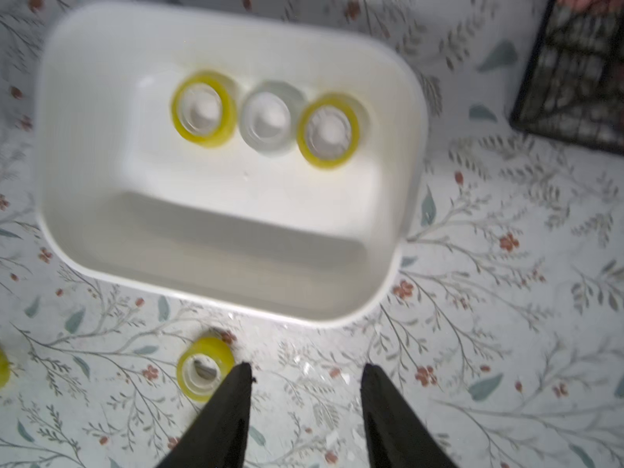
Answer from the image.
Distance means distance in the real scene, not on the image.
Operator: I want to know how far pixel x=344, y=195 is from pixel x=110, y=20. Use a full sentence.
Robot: Measured in 3D, the distance from pixel x=344, y=195 to pixel x=110, y=20 is 0.194 m.
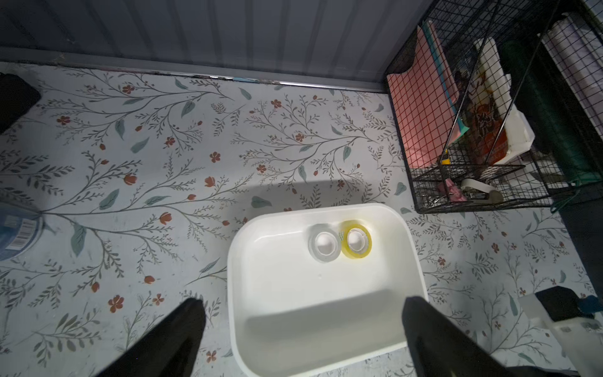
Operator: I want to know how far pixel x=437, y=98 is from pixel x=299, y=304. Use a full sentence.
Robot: Measured in 3D, the distance from pixel x=437, y=98 to pixel x=299, y=304 is 0.368 m.
